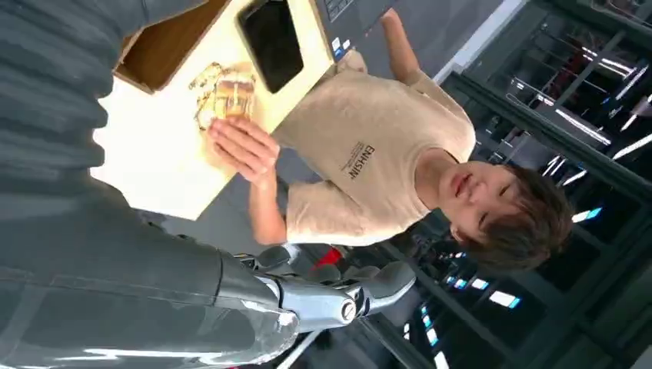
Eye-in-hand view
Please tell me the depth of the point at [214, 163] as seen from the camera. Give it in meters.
The camera is separated from the point at [214, 163] by 0.579 meters.
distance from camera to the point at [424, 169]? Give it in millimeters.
From the lens, the point at [424, 169] is about 718 millimeters away.
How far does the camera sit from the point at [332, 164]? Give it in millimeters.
Measured from the camera, the point at [332, 164] is 799 millimeters away.
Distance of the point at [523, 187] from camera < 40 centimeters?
no
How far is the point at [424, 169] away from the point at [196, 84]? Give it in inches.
The direct distance between the point at [424, 169] and the point at [196, 84] works out to 19.1 inches.
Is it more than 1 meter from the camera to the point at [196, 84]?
no
